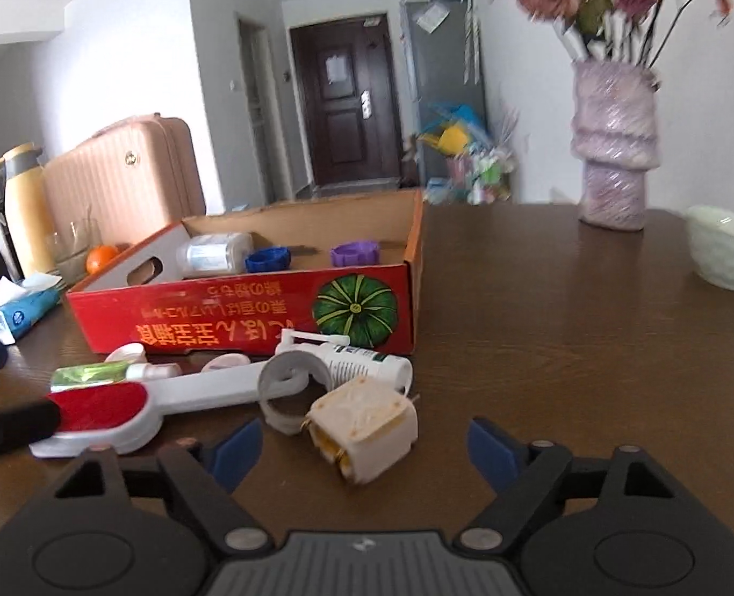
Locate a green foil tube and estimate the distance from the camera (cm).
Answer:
(90, 373), 26.0 cm

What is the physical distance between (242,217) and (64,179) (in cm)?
41.5

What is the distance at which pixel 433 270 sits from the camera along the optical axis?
16.17 inches

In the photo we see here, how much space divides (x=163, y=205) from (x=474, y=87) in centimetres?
273.2

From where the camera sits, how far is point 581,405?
213 millimetres

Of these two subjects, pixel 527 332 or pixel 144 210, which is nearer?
pixel 527 332

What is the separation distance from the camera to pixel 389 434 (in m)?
0.186

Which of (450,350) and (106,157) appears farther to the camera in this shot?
(106,157)

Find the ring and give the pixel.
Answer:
(283,391)

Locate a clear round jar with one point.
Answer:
(213, 257)

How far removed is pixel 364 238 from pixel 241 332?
0.230 metres

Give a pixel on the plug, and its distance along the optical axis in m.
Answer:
(364, 431), 0.179 m

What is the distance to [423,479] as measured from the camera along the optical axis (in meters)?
0.185

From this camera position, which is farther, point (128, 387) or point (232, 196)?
point (232, 196)

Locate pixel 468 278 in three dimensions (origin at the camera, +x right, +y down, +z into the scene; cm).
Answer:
(10.0, -2.0, 38.6)

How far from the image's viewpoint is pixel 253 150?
3.354 meters

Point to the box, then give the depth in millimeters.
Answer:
[240, 321], 289 millimeters

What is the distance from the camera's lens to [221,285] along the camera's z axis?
0.903 feet

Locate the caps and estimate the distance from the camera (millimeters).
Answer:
(267, 261), 443 millimeters

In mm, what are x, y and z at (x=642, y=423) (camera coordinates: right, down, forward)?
(164, 71, 187)

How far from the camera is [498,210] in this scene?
23.41 inches

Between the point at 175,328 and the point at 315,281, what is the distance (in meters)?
0.134

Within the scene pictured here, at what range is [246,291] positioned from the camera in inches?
10.82
